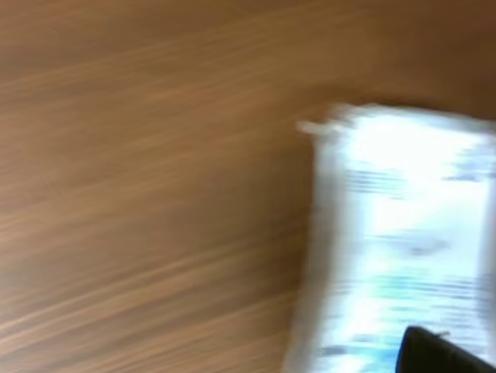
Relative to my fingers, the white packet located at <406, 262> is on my right.
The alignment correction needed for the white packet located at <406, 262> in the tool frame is 8 cm right and 3 cm down.
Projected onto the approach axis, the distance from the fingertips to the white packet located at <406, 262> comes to 7 cm.
